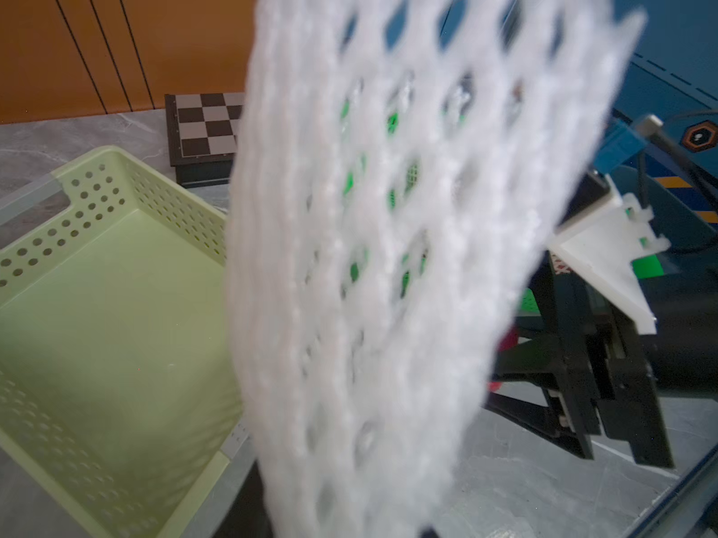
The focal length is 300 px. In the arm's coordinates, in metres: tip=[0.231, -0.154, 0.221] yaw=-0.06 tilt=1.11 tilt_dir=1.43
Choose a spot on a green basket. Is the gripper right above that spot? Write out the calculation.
Green basket: at (67, 333)
Where the gripper would land: (286, 475)
Error right in the picture ≈ -0.221 m
Error up in the picture ≈ 0.107 m
Picture right, in the arm's axes = (cos(yaw), sin(yaw)) = (cos(-0.06), sin(-0.06)) = (0.998, -0.060)
Picture up, in the arm's axes = (-sin(yaw), cos(yaw)) = (0.060, 0.998)
Move = error right × picture right + error up × picture up = -0.221 × (0.998, -0.060) + 0.107 × (0.060, 0.998) = (-0.214, 0.120) m
Target = tip + move = (0.231, -0.154) + (-0.214, 0.120) = (0.017, -0.034) m
Distance to move = √((-0.214)² + 0.120²) = 0.245 m
Lined up (within 0.02 m)? 0.245 ≥ 0.02, so no
